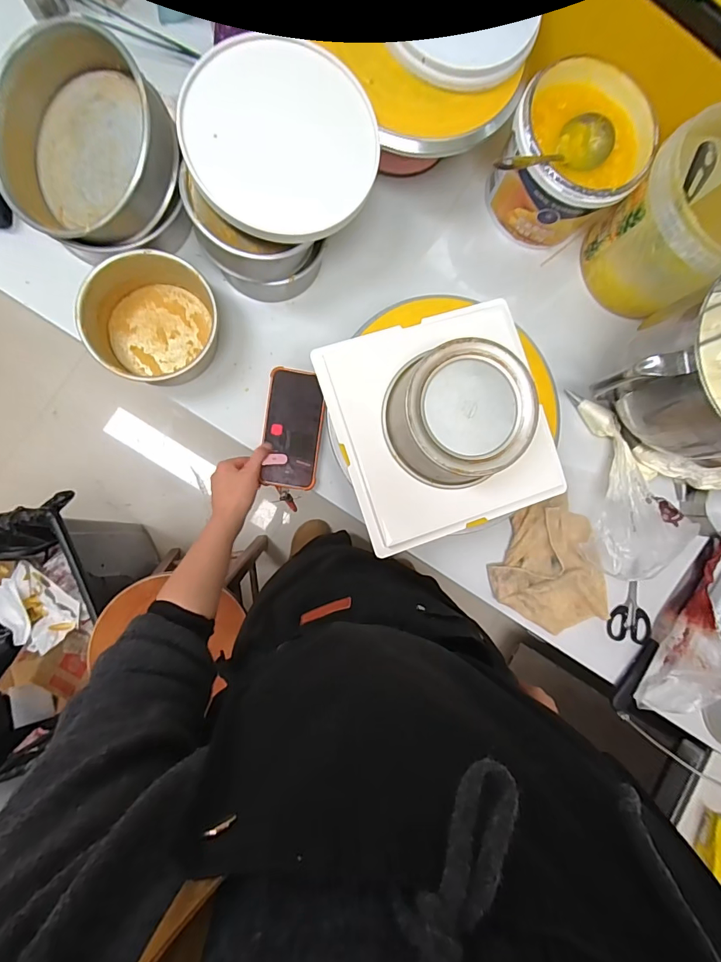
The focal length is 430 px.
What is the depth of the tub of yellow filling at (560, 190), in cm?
61.3
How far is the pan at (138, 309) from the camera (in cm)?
56.6
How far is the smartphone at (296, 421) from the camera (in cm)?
61.2
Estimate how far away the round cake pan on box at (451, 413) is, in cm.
48.3
